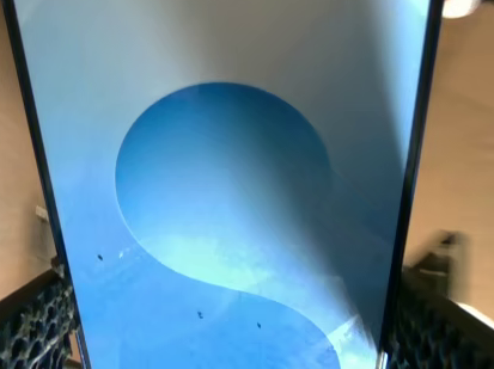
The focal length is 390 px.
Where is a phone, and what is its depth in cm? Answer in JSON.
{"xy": [224, 56], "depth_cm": 6.9}
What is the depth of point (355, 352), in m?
0.089
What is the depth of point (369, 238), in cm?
7.9
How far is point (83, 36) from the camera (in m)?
0.069
